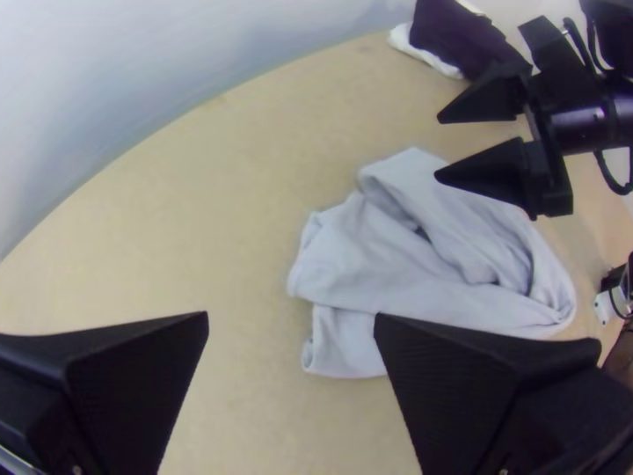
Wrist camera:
**Along the viewing direction, how far away is the spot at pixel (114, 188)? Round it. Tell me briefly.**
The spot at pixel (114, 188) lies at roughly 0.39 m from the camera.

**Along the viewing direction, how far away is the spot at pixel (148, 26)? Round it. Tell me briefly.**
The spot at pixel (148, 26) lies at roughly 0.36 m from the camera.

**Along the viewing direction, how far away is the spot at pixel (55, 163)? Round it. Tell me briefly.**
The spot at pixel (55, 163) lies at roughly 0.42 m from the camera.

**Along the viewing direction, how far away is the spot at pixel (423, 455)? Round it. Tell me briefly.**
The spot at pixel (423, 455) lies at roughly 0.07 m from the camera.

**Along the viewing direction, how far away is the spot at pixel (107, 100)? Round it. Tell me briefly.**
The spot at pixel (107, 100) lies at roughly 0.42 m from the camera.

**Along the viewing direction, how far away is the spot at pixel (164, 401)? Round it. Tell me briefly.**
The spot at pixel (164, 401) lies at roughly 0.07 m from the camera.

**Is the spot at pixel (54, 346) more than 0.02 m from where the picture was taken? Return a boolean.**
true

